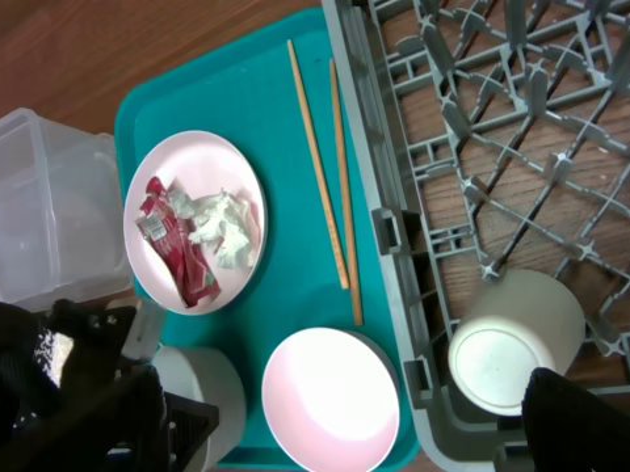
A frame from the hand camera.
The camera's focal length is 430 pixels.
Query: So is the chopstick at <297, 72> left of the fingers, or right of them?
Result: Left
Query: Compare the pink bowl at <332, 411> and the small white cup at <519, 334>: which is nearer the fingertips?
Result: The small white cup
Query: Is the gripper going to be short of the chopstick at <297, 72> even after moving 30in in the direction it points?
Result: No
